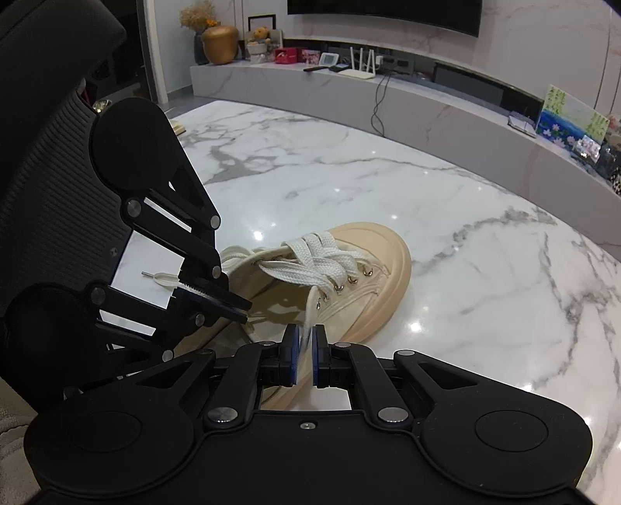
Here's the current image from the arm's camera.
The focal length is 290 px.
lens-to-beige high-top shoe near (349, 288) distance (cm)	21
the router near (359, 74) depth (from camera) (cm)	141
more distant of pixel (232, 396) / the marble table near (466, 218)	marble table near (466, 218)
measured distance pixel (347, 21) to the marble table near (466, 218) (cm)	171
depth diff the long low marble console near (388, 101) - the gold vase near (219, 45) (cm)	-42
